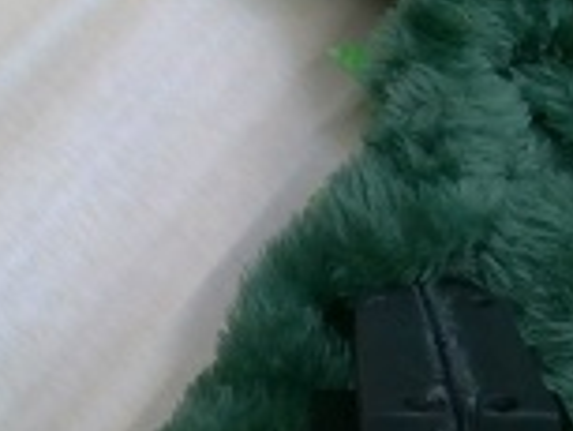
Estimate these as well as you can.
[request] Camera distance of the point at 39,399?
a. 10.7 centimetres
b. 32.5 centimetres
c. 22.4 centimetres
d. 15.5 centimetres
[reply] a
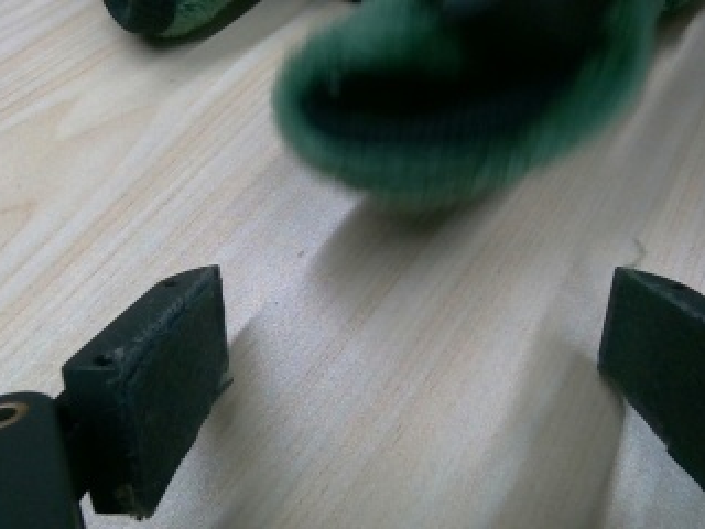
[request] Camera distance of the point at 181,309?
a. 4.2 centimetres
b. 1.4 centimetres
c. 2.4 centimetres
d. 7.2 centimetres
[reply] d
